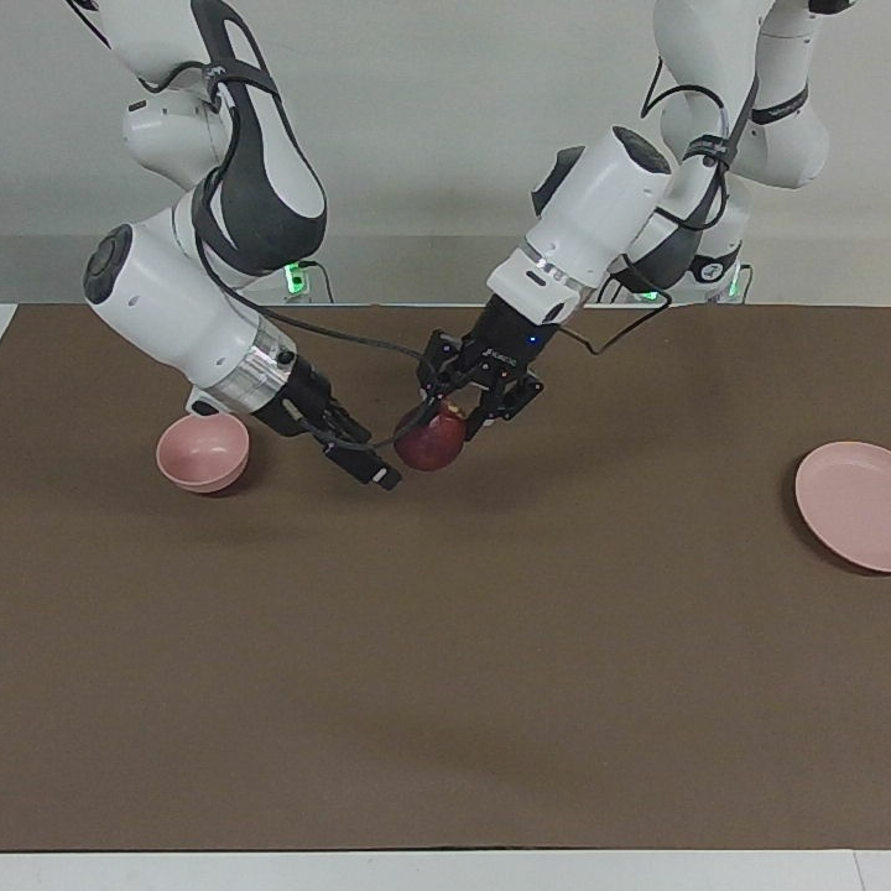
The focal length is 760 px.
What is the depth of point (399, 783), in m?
0.81
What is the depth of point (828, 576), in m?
0.96
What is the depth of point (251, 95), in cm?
64.9
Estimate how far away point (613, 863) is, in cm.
77.3
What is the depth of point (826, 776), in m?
0.82
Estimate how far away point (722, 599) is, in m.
0.94
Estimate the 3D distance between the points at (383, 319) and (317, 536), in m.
0.40
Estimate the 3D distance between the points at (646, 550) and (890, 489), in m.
0.36
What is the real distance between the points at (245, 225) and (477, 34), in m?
1.12
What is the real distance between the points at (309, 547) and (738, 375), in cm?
68.4
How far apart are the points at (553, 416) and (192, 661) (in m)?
0.58
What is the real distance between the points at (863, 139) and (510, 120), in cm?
80.8
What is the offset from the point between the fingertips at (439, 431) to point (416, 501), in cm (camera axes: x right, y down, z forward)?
-3.6, 9.1, 18.1
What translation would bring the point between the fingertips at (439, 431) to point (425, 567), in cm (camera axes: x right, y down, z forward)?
-2.2, 17.1, 12.5
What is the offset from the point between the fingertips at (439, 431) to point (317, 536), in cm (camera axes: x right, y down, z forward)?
-16.3, 13.4, 15.0
